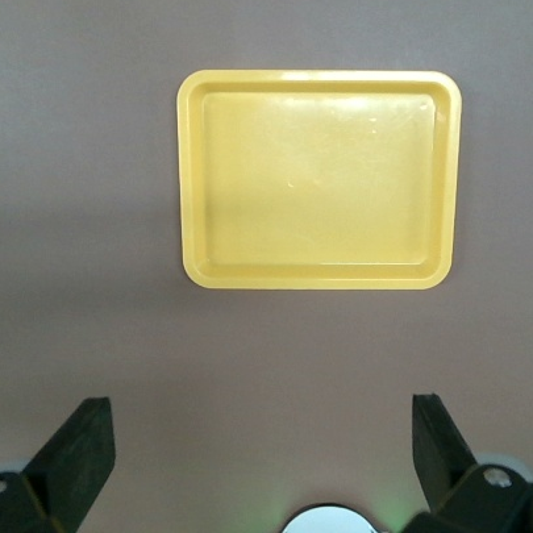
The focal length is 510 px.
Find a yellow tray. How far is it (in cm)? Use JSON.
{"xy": [317, 174], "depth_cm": 64.1}
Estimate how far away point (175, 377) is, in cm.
69.1
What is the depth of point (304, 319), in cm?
67.3
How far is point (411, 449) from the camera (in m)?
0.708
